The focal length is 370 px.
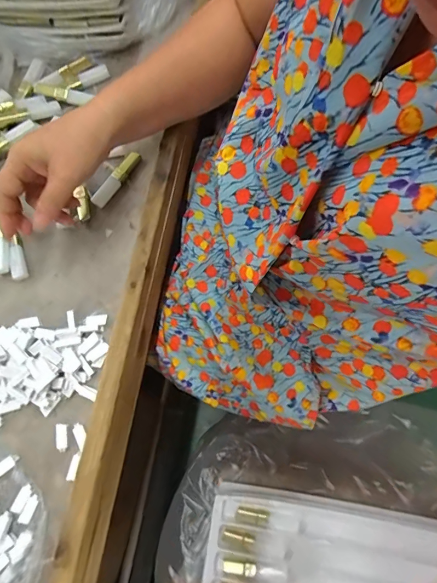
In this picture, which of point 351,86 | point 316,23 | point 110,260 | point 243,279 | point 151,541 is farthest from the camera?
point 151,541

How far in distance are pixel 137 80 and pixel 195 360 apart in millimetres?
306

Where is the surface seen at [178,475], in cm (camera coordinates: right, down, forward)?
(-9.6, 43.9, 88.7)

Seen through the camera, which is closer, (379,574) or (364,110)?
(364,110)

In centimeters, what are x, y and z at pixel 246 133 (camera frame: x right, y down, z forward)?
(2.4, -13.1, 31.0)

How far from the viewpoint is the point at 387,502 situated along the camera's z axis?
49.1 cm

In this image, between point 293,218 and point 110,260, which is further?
point 110,260

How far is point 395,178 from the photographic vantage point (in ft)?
0.615

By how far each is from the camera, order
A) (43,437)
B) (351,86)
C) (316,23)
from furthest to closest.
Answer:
(43,437) → (316,23) → (351,86)

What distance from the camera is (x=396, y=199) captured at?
0.605 ft

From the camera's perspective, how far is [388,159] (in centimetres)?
19.4

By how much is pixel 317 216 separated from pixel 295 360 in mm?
201

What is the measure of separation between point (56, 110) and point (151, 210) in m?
0.185

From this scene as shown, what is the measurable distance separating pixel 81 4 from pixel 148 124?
18.5 cm

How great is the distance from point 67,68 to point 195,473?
1.786 ft

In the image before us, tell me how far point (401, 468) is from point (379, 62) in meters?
0.521

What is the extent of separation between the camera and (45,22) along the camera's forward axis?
43.2 cm

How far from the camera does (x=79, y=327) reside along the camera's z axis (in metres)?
0.370

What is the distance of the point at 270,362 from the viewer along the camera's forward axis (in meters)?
0.416

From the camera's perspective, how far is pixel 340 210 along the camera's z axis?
0.219 m

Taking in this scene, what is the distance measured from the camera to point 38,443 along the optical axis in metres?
0.350

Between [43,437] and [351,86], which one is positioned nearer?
[351,86]

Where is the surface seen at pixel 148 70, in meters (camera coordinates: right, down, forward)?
(-0.066, -0.208, 0.351)
